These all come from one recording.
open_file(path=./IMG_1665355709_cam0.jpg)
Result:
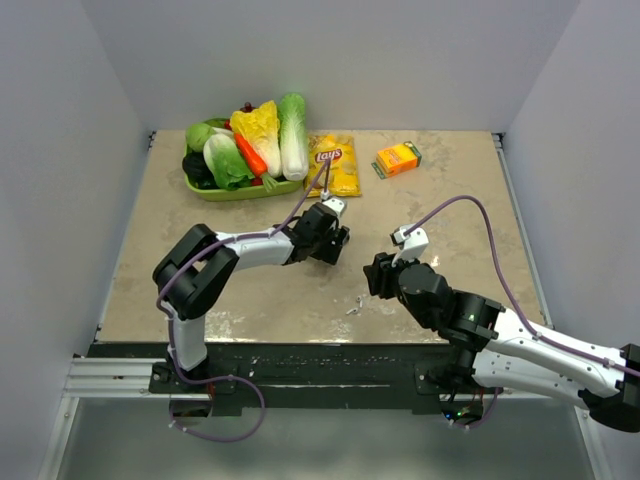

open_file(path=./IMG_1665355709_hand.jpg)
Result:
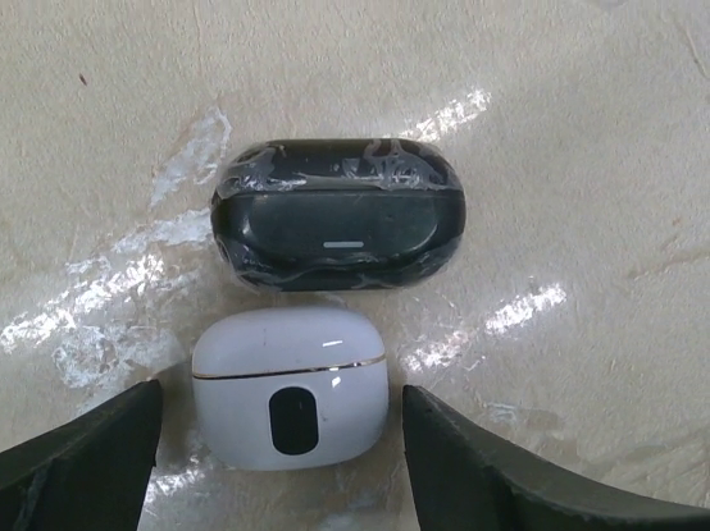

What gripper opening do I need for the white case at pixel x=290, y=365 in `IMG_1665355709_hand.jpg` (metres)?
0.052m
